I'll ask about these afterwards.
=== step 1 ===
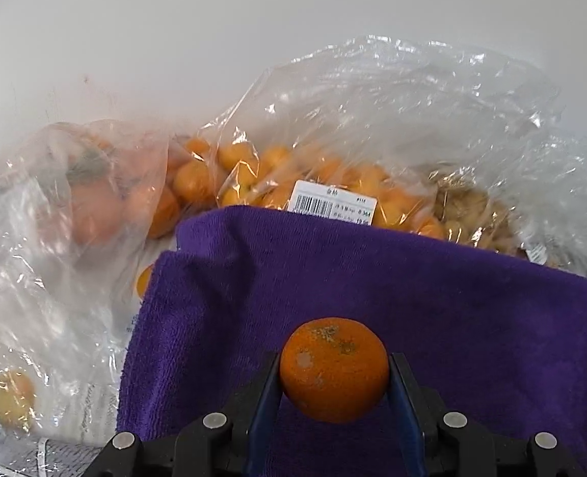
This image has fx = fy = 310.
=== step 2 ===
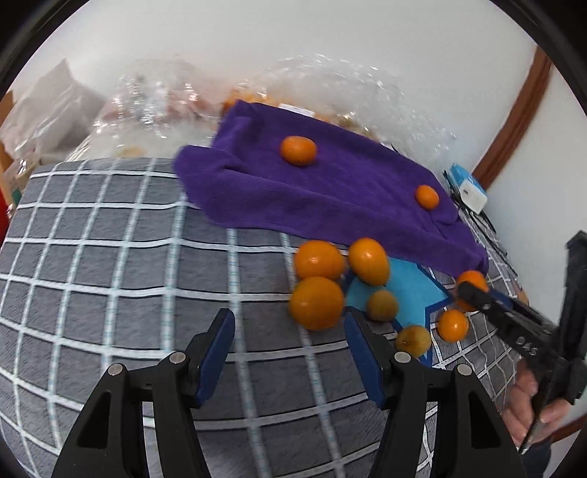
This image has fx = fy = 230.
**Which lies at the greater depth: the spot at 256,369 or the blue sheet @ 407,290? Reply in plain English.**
Farther: the blue sheet @ 407,290

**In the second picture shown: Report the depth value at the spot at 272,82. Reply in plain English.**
Close to 293 mm.

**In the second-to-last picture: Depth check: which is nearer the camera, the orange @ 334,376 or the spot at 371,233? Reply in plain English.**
The orange @ 334,376 is nearer.

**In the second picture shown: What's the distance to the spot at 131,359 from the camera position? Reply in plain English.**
It's about 94 mm away.

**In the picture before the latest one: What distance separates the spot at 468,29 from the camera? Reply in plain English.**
It's about 202 mm away.

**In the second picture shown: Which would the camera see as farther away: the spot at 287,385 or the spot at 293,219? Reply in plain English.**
Looks like the spot at 293,219.

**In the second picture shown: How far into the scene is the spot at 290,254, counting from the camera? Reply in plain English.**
Roughly 174 mm.

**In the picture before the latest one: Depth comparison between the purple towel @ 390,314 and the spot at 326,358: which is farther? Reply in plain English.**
The purple towel @ 390,314 lies farther out.

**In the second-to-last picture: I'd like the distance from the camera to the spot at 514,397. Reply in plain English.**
It's about 137 mm away.

